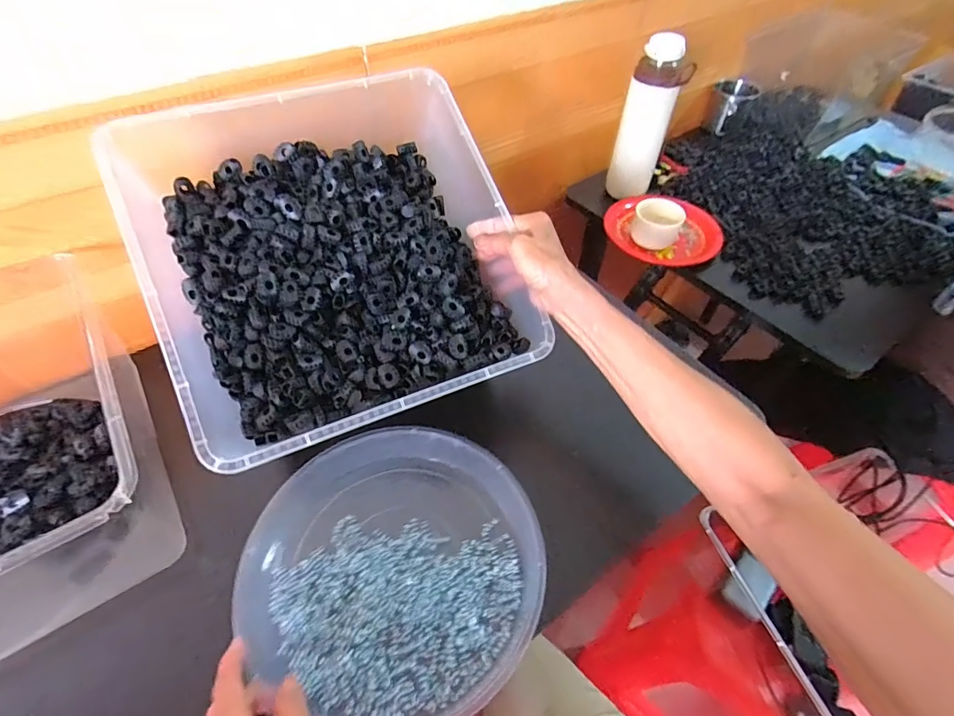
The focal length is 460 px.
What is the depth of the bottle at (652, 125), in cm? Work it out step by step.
Opposite edges: (679, 32), (614, 198)
Actual size ≈ 26.0 cm
Apparent size = √((679 − 614)² + (198 − 32)²) = 178 px
Distance from the camera = focal length × actual size / apparent size = 460 × 26.0 / 178 = 67.2 cm
